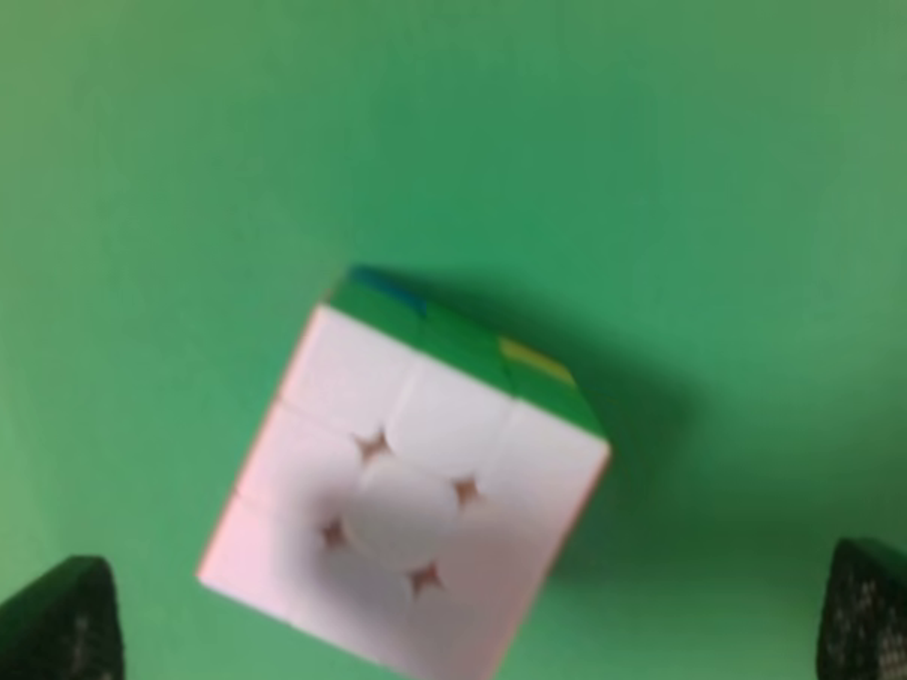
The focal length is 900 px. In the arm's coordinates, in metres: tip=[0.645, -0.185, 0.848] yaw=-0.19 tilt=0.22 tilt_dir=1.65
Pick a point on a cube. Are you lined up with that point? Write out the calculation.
Cube: at (406, 497)
Spot straight below the gripper: (462, 505)
Offset right in the picture ≈ -0.009 m
Offset up in the picture ≈ 0.001 m
Picture right, in the arm's axes = (cos(yaw), sin(yaw)) = (cos(-0.19), sin(-0.19)) = (0.982, -0.189)
Picture up, in the arm's axes = (-sin(yaw), cos(yaw)) = (0.189, 0.982)
Move = offset right × picture right + offset up × picture up = -0.009 × (0.982, -0.189) + 0.001 × (0.189, 0.982) = (-0.009, 0.003) m
New position = tip + move = (0.645, -0.185) + (-0.009, 0.003) = (0.636, -0.182) m
Distance to move = √((-0.009)² + 0.003²) = 0.009 m
Lined up (within 0.02 m)? 0.009 < 0.02, so yes
